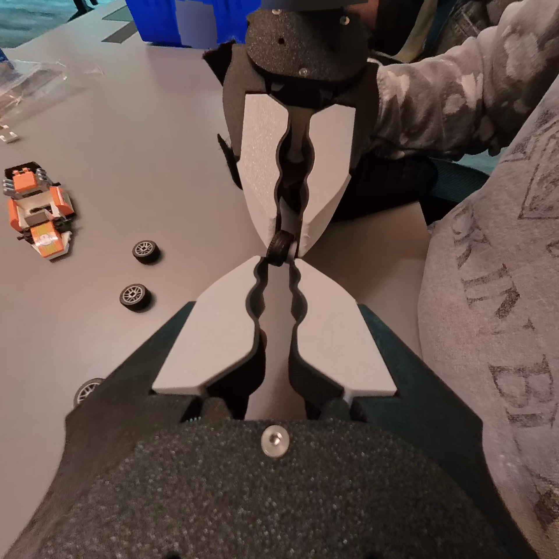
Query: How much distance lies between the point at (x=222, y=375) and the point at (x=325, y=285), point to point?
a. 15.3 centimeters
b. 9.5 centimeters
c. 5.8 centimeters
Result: c
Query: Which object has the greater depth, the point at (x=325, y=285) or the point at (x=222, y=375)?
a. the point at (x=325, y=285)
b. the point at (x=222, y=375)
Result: a
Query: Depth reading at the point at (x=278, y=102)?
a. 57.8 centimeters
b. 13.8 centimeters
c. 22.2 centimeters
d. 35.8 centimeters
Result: b
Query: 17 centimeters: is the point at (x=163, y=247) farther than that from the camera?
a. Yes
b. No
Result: a
